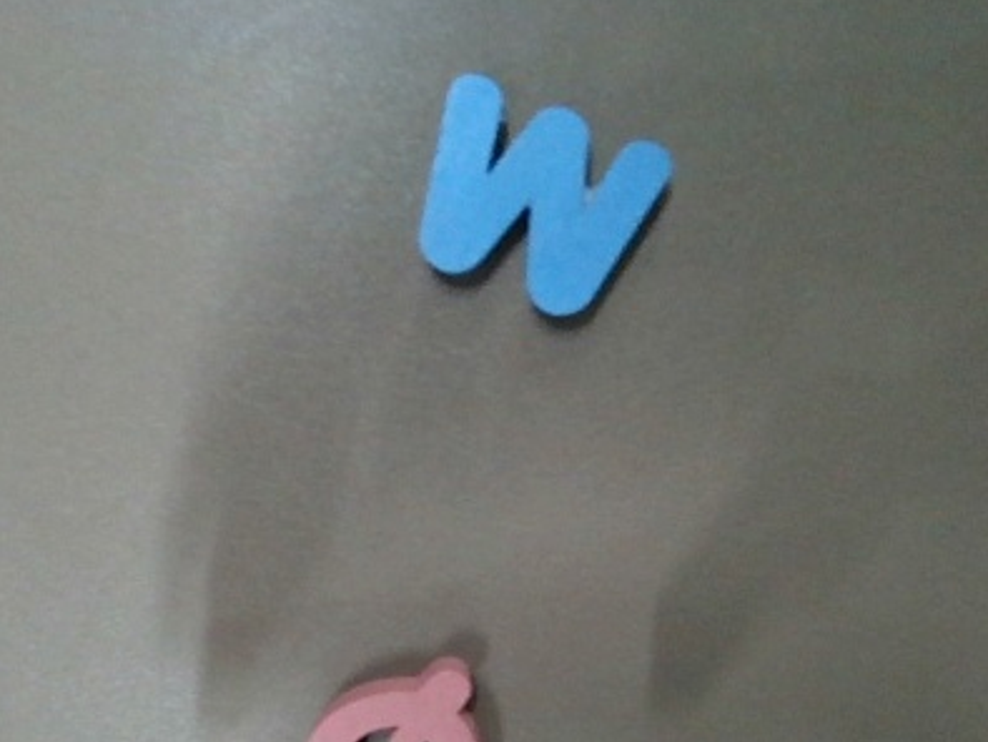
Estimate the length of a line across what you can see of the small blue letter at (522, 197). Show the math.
Actual size: about 3.4 cm
Endpoints: (435, 163), (631, 240)
Size in pixels = sqrt((631 - 435)^2 + (240 - 163)^2) = 211 px
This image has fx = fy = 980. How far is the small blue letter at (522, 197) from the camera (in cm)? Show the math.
Depth = focal length * actual size / size in pixels = 980 * 3.4 / 211 = 15.8 cm
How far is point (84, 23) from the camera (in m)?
0.17
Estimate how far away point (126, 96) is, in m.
0.17
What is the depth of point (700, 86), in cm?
16.1
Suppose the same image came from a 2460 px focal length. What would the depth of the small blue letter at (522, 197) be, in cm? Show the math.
Depth = focal length * actual size / size in pixels = 2460 * 3.4 / 211 = 39.6 cm
